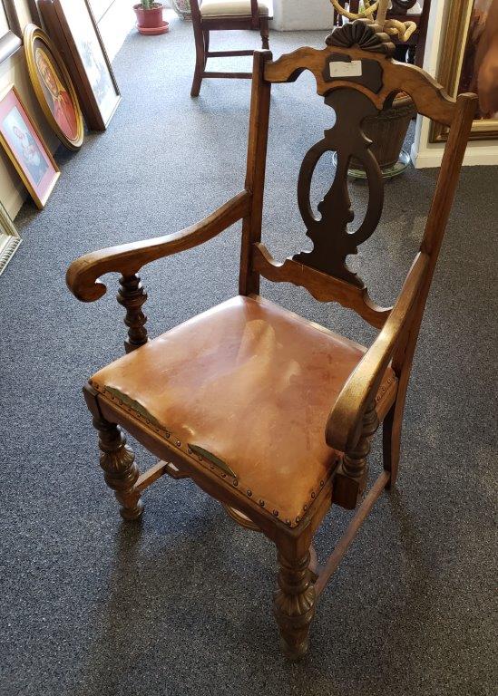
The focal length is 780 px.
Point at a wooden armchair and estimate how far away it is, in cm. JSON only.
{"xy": [267, 356], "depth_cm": 159.8}
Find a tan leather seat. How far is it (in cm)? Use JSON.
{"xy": [246, 397], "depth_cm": 150.6}
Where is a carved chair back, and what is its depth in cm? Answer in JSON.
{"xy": [352, 101], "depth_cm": 148.1}
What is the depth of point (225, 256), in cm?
282.0
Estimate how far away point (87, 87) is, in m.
3.73
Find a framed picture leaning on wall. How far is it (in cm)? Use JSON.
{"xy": [53, 87], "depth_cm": 348.5}
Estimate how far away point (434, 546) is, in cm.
179.7
